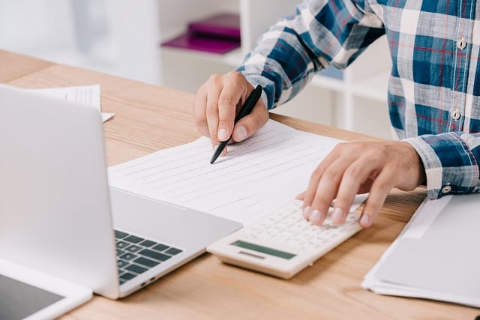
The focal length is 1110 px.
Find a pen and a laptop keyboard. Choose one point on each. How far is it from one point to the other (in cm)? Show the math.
Pen: at (238, 117), depth ≈ 159.9 cm
Laptop keyboard: at (139, 255), depth ≈ 128.6 cm
Difference in the image plane ≈ 20.6 cm
Depth difference = 159.9 - 128.6 = 31.3 cm
Total distance = sqrt(difference in the image plane^2 + depth difference^2) = sqrt(20.6^2 + 31.3^2) = 37.5 cm
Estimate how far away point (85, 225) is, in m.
1.21
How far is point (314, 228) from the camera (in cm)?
131.6
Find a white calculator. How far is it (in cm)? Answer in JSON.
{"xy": [283, 242], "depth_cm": 128.5}
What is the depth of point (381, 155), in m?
1.38
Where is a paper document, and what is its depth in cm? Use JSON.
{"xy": [232, 174], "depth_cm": 148.5}
